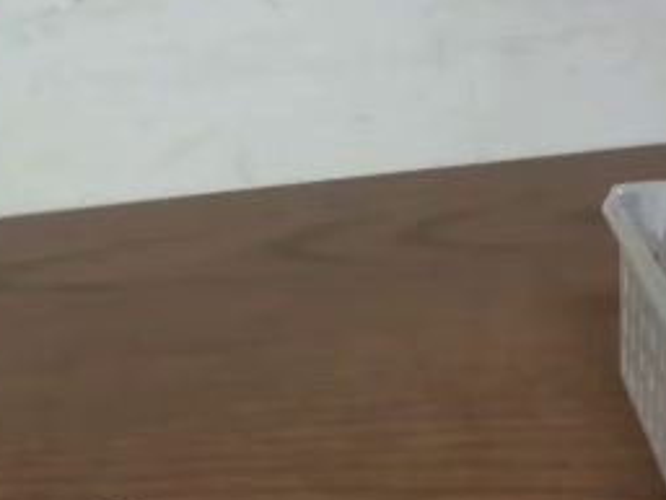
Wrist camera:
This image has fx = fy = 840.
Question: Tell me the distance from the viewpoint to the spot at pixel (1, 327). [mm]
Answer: ~482mm.

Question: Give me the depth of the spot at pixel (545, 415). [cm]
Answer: ~36.5cm.

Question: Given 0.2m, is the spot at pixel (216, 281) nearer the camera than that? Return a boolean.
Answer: False

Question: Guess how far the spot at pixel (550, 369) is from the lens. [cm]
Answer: ~39.3cm.

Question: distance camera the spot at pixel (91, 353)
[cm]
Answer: ~44.7cm.

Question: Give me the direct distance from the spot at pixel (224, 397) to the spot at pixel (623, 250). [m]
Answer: ~0.196m.

